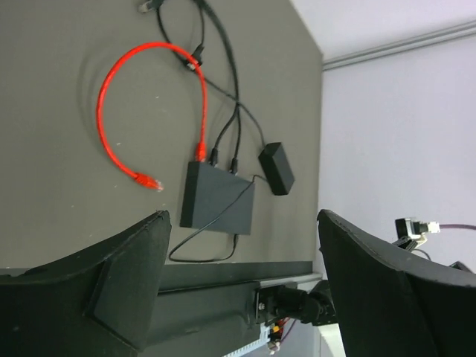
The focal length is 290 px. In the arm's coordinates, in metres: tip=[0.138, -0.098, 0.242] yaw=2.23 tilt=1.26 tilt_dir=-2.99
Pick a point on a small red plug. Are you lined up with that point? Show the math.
Small red plug: pixel (143, 178)
Where the gripper would land if it went straight down: (44, 214)
Error right in the picture: about 0.106 m
Error up in the picture: about 0.044 m
Picture right, in the arm's axes = (cos(yaw), sin(yaw)) = (cos(2.23), sin(2.23)) = (-0.612, 0.790)
Picture up, in the arm's axes = (-sin(yaw), cos(yaw)) = (-0.790, -0.612)
Move = error right * picture right + error up * picture up = 0.106 * (-0.612, 0.790) + 0.044 * (-0.790, -0.612) = (-0.100, 0.057) m
Target = tip + move = (0.138, -0.098) + (-0.100, 0.057) = (0.038, -0.041) m
Length of the move = sqrt((-0.100)^2 + 0.057^2) = 0.115 m
Lined up (within 0.02 m)? 0.115 >= 0.02, so no
